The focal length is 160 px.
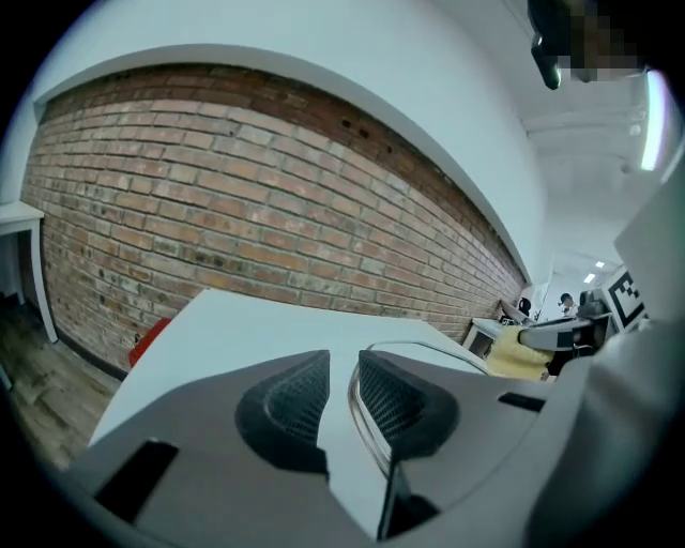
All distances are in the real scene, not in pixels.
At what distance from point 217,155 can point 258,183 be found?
16.4 centimetres

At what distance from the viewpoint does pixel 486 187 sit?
1.998ft

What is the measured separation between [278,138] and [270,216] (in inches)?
10.05

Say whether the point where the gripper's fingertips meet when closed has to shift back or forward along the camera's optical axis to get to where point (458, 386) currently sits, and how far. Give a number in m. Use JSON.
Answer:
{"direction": "back", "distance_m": 0.062}

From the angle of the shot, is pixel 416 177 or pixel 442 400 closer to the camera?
pixel 442 400

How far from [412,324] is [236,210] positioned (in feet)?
2.422

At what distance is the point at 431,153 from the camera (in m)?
0.514

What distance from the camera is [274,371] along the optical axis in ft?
0.248

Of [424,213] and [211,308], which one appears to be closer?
[211,308]

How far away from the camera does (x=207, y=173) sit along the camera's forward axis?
0.351 metres

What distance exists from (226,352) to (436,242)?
0.871 metres

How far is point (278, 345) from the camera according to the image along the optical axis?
0.892 ft

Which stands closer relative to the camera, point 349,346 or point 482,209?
point 349,346

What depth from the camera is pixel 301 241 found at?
1.668 feet

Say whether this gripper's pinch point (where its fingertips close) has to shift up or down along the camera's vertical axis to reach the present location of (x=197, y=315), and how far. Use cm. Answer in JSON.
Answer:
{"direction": "down", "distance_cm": 2.8}

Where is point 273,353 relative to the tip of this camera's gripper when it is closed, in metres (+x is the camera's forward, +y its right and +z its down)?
(0.137, -0.130, 0.086)

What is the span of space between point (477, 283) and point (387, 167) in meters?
1.059

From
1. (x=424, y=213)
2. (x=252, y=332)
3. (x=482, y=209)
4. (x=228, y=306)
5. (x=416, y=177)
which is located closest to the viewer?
(x=252, y=332)

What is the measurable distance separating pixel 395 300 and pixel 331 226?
0.439 m

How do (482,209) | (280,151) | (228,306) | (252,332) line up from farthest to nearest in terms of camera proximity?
(482,209), (280,151), (228,306), (252,332)

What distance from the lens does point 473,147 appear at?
51.7 cm

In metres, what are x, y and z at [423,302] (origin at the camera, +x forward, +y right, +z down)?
(0.797, 0.415, 0.158)

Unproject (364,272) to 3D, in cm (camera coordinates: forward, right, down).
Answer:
(62.1, 7.7, 0.0)

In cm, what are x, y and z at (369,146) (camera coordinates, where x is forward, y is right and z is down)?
(50.2, 9.2, -46.6)

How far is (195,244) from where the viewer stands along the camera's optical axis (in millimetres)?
388

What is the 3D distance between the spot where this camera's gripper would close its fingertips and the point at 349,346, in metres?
0.264

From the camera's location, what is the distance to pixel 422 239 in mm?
690
